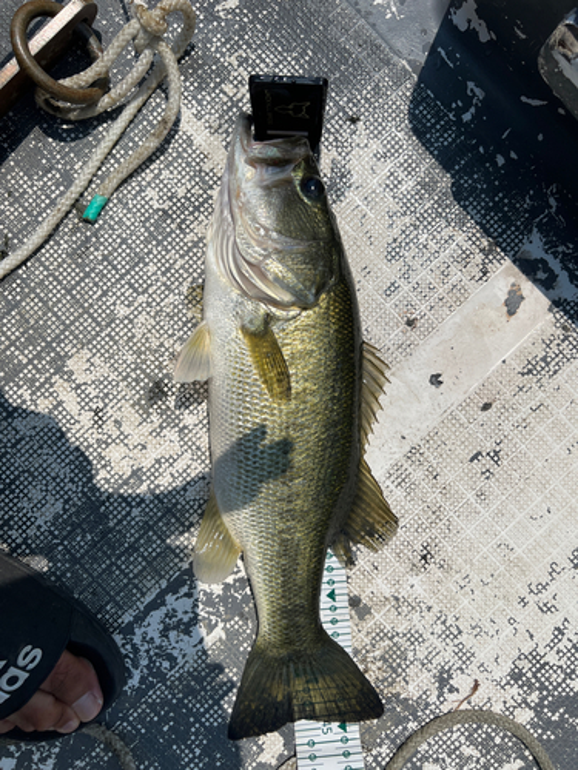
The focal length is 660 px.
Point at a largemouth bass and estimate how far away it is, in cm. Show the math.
Pixel: (287, 425)
Edges: (245, 116), (301, 716)
Apparent span = √((301 - 245)² + (716 - 116)²) = 603 px
Physical span ≈ 45.0 cm
Depth = focal length × physical span / apparent span = 660 × 45.0 / 603 = 49.3 cm
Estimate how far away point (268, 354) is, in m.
0.479
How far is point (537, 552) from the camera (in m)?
0.621
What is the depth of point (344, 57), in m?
0.617
